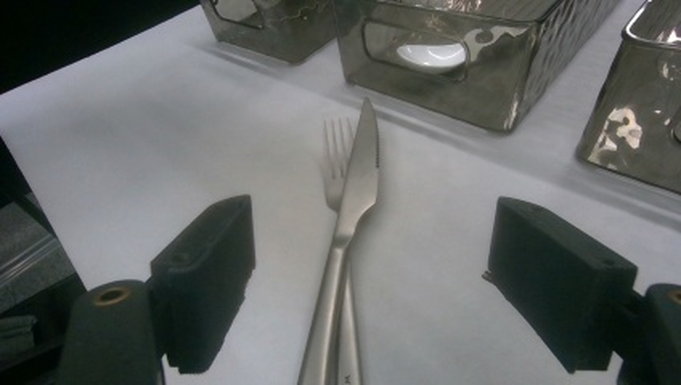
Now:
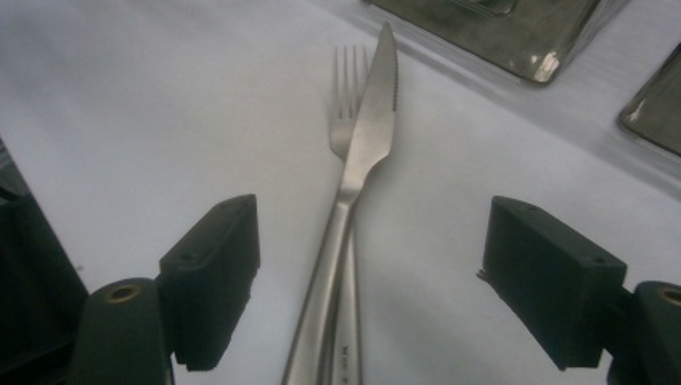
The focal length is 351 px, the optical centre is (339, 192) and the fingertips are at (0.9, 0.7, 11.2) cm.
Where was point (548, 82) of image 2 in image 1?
[511, 130]
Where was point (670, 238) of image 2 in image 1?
[640, 252]
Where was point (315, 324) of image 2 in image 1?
[318, 356]
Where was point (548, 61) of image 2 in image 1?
[506, 113]
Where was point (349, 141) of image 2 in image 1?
[341, 197]
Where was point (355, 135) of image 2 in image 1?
[346, 190]
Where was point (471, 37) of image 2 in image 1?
[440, 101]
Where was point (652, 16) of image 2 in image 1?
[594, 68]
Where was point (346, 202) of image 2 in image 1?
[340, 246]
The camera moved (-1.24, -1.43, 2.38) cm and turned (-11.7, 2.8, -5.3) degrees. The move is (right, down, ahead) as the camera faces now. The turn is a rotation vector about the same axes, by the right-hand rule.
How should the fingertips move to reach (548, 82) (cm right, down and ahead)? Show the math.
Same point in image 1: (511, 130)
Lens distortion: small
Corrected for the turn = (511, 130) rotated by (11.7, -2.8, 5.3) degrees = (507, 71)
Parallax in x = 507 - 548 = -41 px
Pixels from centre = 507 - 339 = 168 px
Depth = (focal length · move right - pixels from centre · move ahead) / parallax = (351 · (-1.24) - 168 · 2.38) / (-41) = (-435.24 - 399.84) / (-41) = -835.08 / (-41) = 20.4 cm
Right of the camera ≈ 12.3 cm
Down from the camera ≈ -6.5 cm
From the fingertips = (right, down, depth) - fingertips = (12.3, -6.5, 20.4) - (0.9, 0.7, 11.2) = (11.4, -7.2, 9.2) cm
Between the fingers? no
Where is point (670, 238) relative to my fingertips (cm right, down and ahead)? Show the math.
Same point in image 1: (640, 252)
Lens distortion: small
Corrected for the turn = (640, 252) rotated by (11.7, -2.8, 5.3) degrees = (603, 204)
Parallax in x = 603 - 670 = -67 px
Pixels from centre = 603 - 339 = 264 px
Depth = (focal length · move right - pixels from centre · move ahead) / parallax = (351 · (-1.24) - 264 · 2.38) / (-67) = (-435.24 - 628.32) / (-67) = -1063.56 / (-67) = 15.9 cm
Right of the camera = (x - centre x) · depth / focal length = (670 - 339) · 15.9 / 351 = 15.0 cm
Down from the camera = (y - centre y) · depth / focal length = (238 - 192) · 15.9 / 351 = 2.1 cm
From the fingertips = (right, down, depth) - fingertips = (15.0, 2.1, 15.9) - (0.9, 0.7, 11.2) = (14.1, 1.4, 4.7) cm
Between the fingers? no
